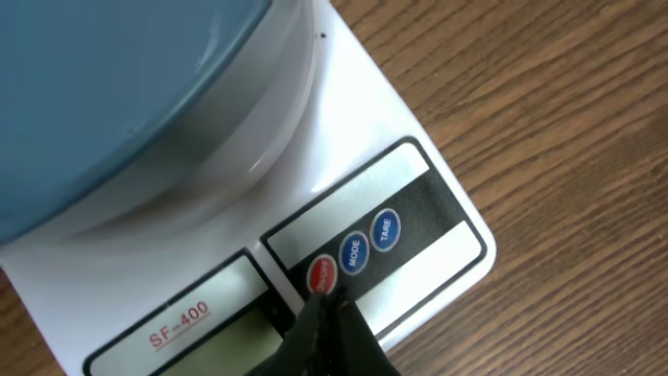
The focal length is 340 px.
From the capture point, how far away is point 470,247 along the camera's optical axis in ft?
0.422

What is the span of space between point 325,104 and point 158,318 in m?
0.095

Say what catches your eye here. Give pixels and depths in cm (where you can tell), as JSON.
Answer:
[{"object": "white scale", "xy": [438, 274], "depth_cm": 12.7}, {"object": "blue bowl", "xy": [105, 95]}]

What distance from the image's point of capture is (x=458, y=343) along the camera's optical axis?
140 millimetres

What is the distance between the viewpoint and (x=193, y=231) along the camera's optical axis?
0.389ft

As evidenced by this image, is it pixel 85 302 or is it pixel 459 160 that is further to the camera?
pixel 459 160

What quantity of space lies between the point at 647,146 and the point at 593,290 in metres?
0.071

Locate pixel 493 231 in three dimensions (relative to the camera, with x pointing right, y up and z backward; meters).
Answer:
(0.068, -0.018, -0.146)

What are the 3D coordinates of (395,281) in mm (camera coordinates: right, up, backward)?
(22, -34, -126)

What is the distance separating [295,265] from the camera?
121 mm

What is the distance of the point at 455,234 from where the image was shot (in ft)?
0.420

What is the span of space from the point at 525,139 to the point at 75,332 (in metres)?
0.191

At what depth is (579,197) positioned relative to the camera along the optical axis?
0.149m

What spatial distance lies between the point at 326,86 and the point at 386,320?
0.089 m

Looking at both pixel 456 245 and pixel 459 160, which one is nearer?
pixel 456 245

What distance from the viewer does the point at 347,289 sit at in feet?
0.405

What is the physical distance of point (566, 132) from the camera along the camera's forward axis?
0.152 meters

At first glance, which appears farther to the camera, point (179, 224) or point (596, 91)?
point (596, 91)
